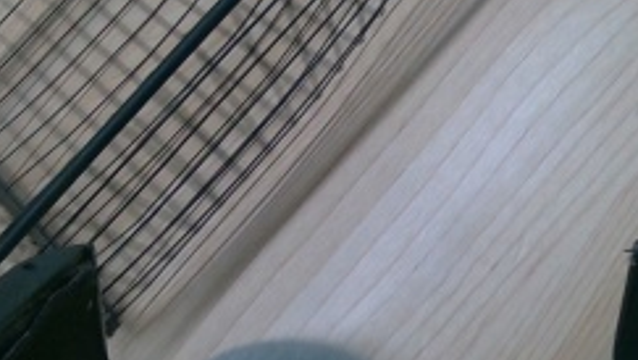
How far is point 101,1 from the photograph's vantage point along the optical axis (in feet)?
0.839

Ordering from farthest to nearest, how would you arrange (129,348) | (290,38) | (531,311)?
(290,38), (129,348), (531,311)

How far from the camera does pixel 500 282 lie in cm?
18.5

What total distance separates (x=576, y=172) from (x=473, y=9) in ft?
0.234

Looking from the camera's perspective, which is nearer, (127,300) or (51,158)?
(127,300)

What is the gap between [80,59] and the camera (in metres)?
0.248

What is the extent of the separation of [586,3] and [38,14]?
228 mm

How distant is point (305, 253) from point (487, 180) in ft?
0.220

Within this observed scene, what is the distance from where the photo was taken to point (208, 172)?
0.717ft

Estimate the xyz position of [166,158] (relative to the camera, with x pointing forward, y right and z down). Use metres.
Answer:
(0.223, -0.060, -0.008)

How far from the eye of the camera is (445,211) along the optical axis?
19.6 centimetres

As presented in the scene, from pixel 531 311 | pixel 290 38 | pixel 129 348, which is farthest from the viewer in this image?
pixel 290 38

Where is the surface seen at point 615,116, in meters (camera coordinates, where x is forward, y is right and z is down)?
(0.194, 0.098, -0.020)

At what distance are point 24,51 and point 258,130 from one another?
0.401 ft

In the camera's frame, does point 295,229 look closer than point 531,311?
No

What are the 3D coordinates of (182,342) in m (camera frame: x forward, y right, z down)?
(0.200, -0.050, 0.059)

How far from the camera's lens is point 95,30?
0.251 meters

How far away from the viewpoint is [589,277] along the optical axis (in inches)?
7.08

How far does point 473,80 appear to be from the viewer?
209 mm

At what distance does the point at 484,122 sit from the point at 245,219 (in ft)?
0.301

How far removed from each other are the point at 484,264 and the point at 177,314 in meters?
0.110

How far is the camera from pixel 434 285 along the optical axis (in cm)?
18.9

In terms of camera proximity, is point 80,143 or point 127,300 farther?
point 80,143
